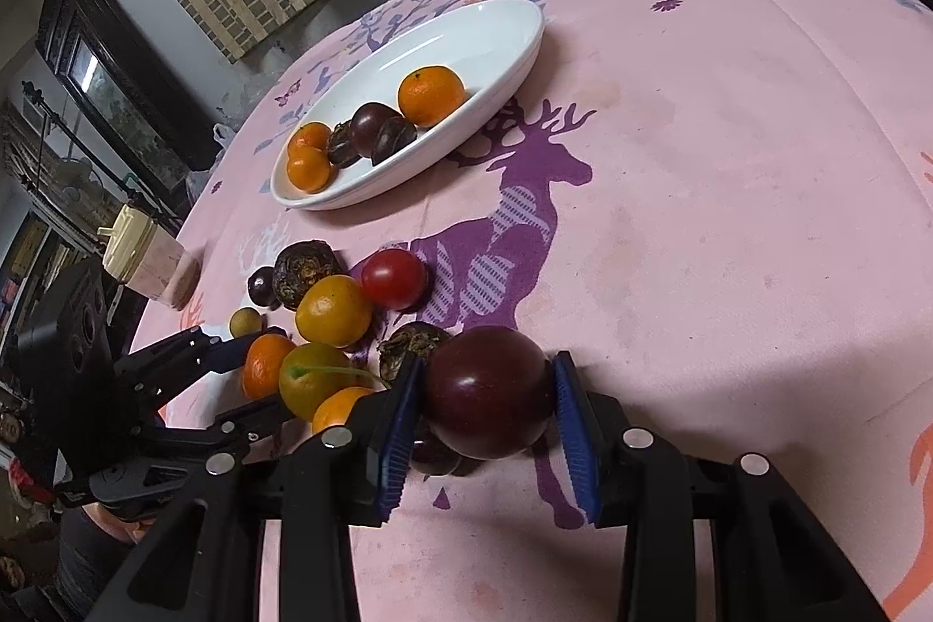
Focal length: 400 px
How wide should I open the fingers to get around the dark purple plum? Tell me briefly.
Edge to edge, the dark purple plum spans 1.5 inches.

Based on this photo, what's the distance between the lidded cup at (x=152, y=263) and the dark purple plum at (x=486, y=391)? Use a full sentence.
The dark purple plum lies at a distance from the lidded cup of about 16.6 inches.

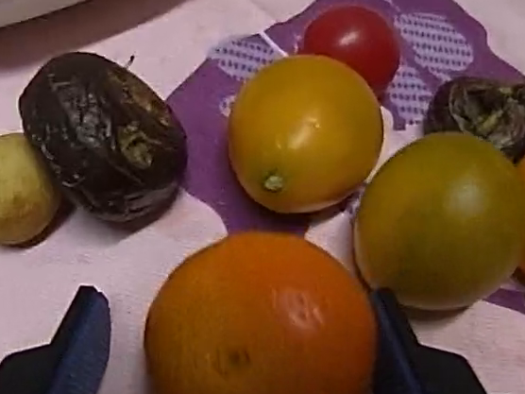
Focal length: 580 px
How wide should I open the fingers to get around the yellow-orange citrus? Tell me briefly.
Edge to edge, the yellow-orange citrus spans 1.5 inches.

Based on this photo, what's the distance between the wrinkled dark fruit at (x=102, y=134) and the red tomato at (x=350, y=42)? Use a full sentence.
The red tomato lies at a distance from the wrinkled dark fruit of about 2.9 inches.

